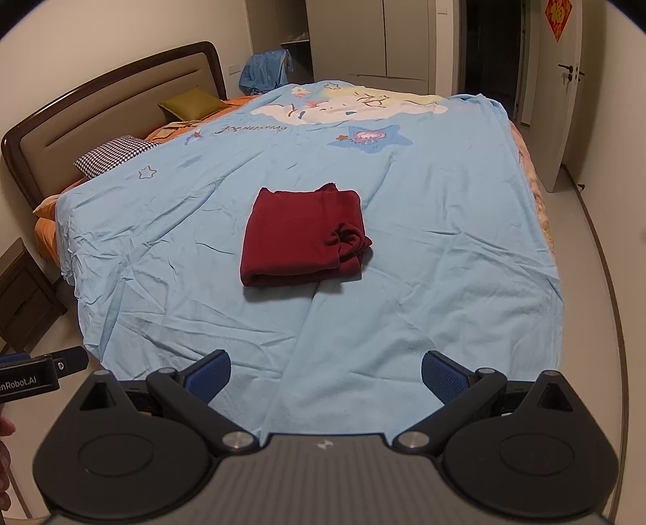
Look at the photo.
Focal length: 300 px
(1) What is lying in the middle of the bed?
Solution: A folded dark red cloth
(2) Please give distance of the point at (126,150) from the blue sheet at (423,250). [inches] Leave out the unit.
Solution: 61.0
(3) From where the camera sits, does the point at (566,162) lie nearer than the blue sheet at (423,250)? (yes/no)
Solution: No.
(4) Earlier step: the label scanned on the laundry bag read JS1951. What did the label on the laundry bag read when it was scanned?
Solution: The label on the laundry bag read JS1951.
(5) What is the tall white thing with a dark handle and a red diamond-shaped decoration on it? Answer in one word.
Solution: Door
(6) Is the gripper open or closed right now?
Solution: The gripper is open.
